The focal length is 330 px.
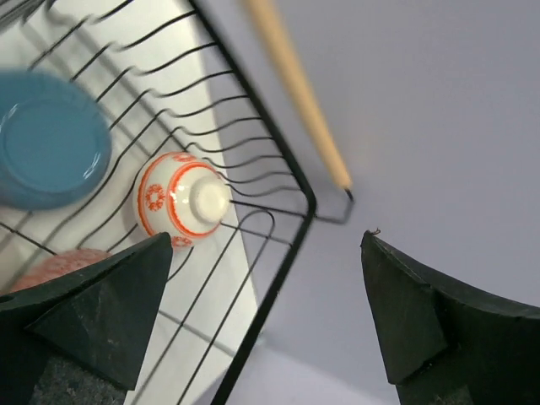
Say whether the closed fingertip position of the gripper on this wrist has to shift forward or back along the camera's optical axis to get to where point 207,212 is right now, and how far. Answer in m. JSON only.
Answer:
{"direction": "forward", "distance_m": 0.196}

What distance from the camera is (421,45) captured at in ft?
0.866

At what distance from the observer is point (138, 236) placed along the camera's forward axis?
0.379 m

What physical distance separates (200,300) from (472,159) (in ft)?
1.221

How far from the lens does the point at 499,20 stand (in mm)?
228

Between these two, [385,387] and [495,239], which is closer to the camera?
[495,239]

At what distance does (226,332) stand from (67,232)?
286 mm

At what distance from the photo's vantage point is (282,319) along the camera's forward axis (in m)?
0.548

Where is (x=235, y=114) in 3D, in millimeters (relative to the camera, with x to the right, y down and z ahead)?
(-52, -110, 424)

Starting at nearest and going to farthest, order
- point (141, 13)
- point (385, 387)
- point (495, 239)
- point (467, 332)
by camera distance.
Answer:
point (467, 332), point (495, 239), point (141, 13), point (385, 387)

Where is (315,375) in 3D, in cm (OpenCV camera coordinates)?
(6.3, 28.2, 53.5)

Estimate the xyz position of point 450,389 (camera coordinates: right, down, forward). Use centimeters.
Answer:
(3.9, 4.2, 7.4)

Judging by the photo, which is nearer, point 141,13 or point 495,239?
point 495,239

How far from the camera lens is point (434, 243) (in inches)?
12.74

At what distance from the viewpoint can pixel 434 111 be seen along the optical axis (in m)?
0.277

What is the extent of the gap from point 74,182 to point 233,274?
28.8 centimetres

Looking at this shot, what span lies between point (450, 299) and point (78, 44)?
374mm

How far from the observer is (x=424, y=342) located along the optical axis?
8.4cm

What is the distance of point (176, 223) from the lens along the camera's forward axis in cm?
33.8

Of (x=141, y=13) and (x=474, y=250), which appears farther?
(x=141, y=13)

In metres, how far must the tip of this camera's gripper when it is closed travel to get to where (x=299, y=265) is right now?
0.329

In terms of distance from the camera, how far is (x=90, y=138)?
0.274 meters

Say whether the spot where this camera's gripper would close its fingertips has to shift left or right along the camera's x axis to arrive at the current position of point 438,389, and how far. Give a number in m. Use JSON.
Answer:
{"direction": "right", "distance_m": 0.044}

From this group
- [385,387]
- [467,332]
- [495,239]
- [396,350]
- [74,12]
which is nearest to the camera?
[467,332]

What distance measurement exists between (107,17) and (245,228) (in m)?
0.304

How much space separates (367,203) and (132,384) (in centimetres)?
29.1

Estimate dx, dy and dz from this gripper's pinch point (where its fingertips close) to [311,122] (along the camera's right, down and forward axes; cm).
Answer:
(3.7, -8.8, 14.6)
